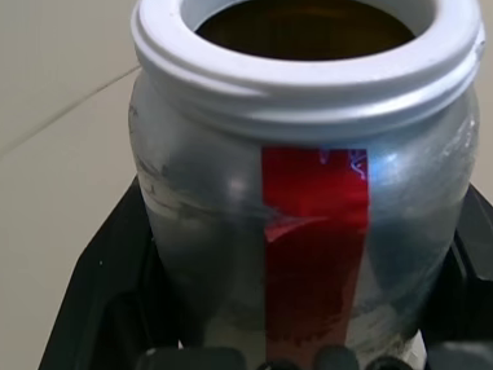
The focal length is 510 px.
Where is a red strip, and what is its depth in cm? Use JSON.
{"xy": [313, 188], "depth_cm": 6.3}
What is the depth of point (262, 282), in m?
0.071
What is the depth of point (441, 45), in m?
0.064
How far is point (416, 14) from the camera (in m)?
0.079
